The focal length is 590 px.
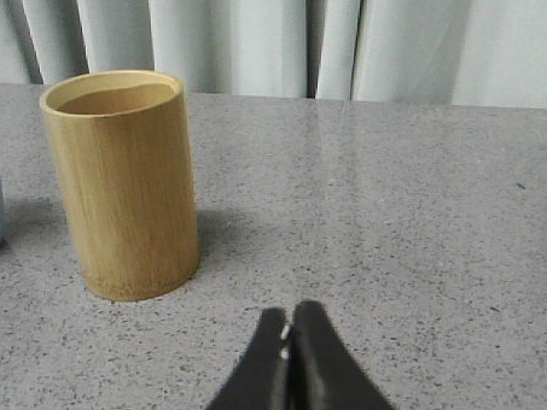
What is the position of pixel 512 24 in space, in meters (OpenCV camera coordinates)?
(0.259, -0.196, 0.638)

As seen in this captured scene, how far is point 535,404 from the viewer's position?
0.31 metres

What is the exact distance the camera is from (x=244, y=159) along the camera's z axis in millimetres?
563

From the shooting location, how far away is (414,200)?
1.608ft

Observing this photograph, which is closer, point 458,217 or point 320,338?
point 320,338

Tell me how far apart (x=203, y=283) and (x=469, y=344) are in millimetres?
171

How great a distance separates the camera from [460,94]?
2.302 ft

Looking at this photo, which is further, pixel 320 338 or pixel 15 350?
pixel 15 350

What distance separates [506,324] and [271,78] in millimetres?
432

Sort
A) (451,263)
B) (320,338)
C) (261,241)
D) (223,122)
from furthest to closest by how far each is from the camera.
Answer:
(223,122), (261,241), (451,263), (320,338)

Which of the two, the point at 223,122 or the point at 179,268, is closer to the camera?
the point at 179,268

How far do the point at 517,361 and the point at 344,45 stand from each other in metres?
0.43

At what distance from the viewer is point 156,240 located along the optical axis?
14.45 inches

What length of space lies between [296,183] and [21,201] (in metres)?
0.23

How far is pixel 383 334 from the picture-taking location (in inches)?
14.00

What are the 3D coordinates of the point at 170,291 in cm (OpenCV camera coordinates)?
(-6.7, 5.6, 39.2)

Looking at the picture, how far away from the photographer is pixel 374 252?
42.7 centimetres

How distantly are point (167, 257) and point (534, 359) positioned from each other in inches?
8.81

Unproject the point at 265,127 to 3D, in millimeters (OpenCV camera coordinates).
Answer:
(-9, -82, 627)

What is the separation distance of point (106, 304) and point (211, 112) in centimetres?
32.9

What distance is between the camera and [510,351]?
34.1 centimetres

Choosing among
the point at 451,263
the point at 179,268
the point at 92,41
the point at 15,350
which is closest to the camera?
the point at 15,350

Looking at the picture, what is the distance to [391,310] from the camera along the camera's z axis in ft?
1.23
